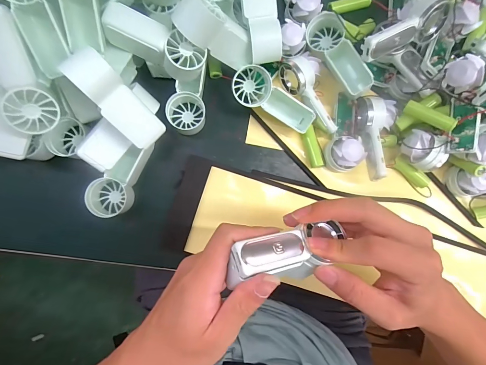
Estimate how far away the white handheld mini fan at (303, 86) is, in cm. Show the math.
Edges: (298, 55), (329, 133)
True size ≈ 9.3 cm
Apparent size = √((329 − 298)² + (133 − 55)²) = 84 px
Focal length ≈ 280 px
Depth = focal length × true size / apparent size = 280 × 9.3 / 84 = 31.0 cm
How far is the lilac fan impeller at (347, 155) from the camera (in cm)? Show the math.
Edges: (323, 153), (366, 153)
True size ≈ 4.8 cm
Apparent size = 366 − 323 = 43 px
Depth = focal length × true size / apparent size = 280 × 4.8 / 43 = 31.3 cm
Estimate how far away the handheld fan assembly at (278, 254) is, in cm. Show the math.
Edges: (229, 257), (345, 238)
True size ≈ 9.0 cm
Apparent size = √((345 − 229)² + (257 − 238)²) = 118 px
Depth = focal length × true size / apparent size = 280 × 9.0 / 118 = 21.4 cm
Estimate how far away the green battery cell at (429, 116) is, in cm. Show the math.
Edges: (405, 105), (454, 127)
True size ≈ 5.6 cm
Apparent size = √((454 − 405)² + (127 − 105)²) = 54 px
Depth = focal length × true size / apparent size = 280 × 5.6 / 54 = 29.0 cm
